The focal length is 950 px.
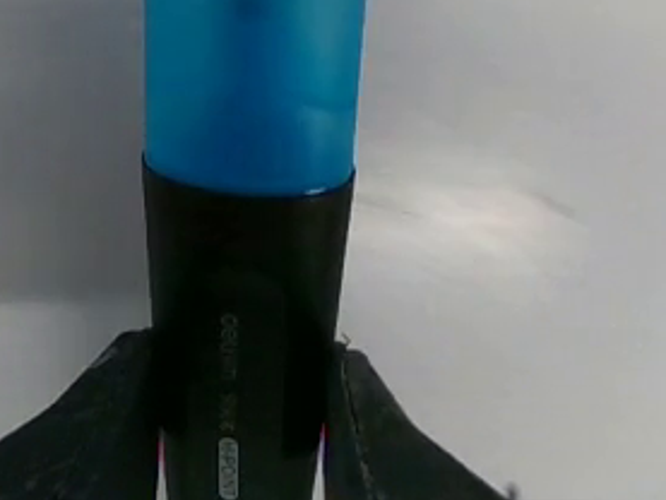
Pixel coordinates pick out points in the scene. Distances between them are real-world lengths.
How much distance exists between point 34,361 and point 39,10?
0.062m

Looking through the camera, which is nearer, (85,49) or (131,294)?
(85,49)

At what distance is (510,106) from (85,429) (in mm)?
110

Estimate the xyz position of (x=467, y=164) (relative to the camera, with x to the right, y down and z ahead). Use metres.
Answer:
(0.026, -0.016, 0.183)

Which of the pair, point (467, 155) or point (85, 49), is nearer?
point (85, 49)

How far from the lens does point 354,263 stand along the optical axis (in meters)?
0.183

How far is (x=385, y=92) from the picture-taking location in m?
0.168

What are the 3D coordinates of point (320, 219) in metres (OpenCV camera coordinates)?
(-0.002, -0.004, 0.124)

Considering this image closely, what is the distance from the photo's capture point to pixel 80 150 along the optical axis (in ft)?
0.492

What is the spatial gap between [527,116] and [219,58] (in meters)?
0.090

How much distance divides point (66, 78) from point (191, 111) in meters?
0.041

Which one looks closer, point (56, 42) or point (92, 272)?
point (56, 42)

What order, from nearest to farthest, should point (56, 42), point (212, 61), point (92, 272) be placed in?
point (212, 61), point (56, 42), point (92, 272)

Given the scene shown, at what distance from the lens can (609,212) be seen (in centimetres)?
20.4

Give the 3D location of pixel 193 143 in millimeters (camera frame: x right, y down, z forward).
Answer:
(-17, -13, 115)

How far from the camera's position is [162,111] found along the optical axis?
115 millimetres

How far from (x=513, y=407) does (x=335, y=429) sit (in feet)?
0.381

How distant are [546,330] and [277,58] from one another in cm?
12.4

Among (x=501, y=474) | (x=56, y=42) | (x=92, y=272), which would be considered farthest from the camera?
(x=501, y=474)

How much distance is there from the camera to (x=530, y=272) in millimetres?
203

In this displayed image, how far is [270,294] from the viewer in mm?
127

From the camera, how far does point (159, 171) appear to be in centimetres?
11.9

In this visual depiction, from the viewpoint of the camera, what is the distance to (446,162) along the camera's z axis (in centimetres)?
18.1
